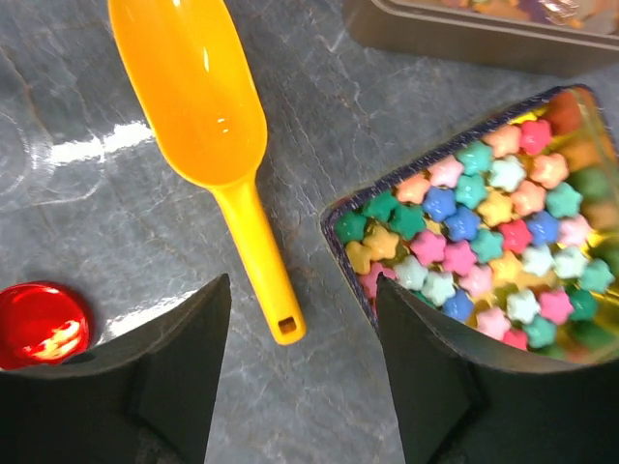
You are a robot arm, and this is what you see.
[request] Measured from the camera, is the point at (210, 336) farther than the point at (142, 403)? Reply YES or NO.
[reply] YES.
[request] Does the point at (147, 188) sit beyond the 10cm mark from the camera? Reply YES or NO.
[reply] YES.
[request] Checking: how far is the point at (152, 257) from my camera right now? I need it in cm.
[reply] 25.0cm.
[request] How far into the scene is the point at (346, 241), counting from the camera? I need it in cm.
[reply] 24.7cm.
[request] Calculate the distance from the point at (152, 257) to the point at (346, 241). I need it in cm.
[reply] 12.9cm.
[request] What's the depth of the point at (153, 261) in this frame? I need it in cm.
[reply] 25.1cm.
